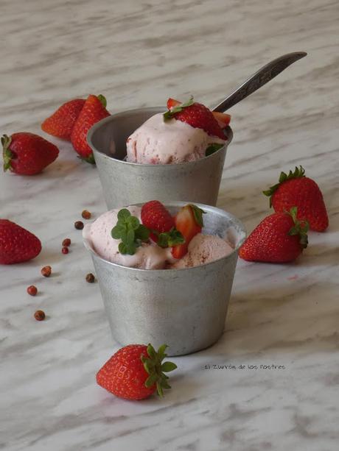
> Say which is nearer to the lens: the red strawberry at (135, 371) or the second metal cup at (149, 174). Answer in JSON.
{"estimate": "red strawberry"}
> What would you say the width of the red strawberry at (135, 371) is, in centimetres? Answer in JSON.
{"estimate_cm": 2.6}
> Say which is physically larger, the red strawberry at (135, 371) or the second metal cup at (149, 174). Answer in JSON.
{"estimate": "second metal cup"}
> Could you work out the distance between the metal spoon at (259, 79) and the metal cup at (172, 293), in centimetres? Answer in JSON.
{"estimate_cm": 21.0}
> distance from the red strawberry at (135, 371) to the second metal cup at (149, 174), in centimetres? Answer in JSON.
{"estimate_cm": 15.4}
